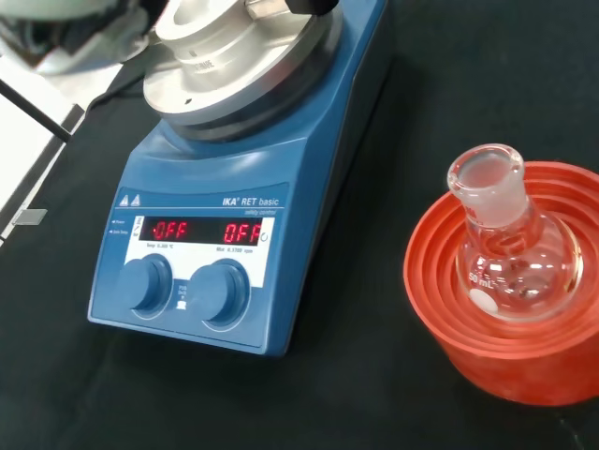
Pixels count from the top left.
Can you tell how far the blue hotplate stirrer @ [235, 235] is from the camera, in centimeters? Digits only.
33.1
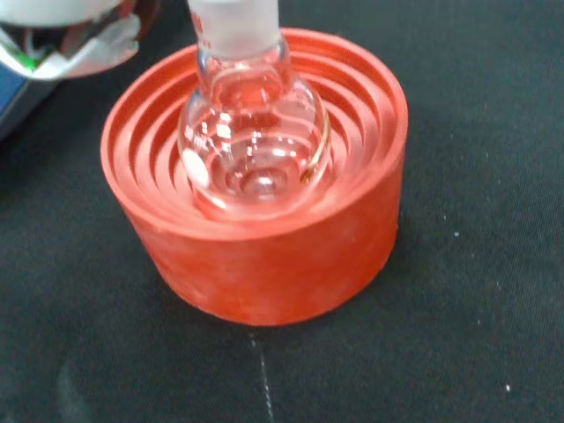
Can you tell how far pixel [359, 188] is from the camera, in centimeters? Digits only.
14.7
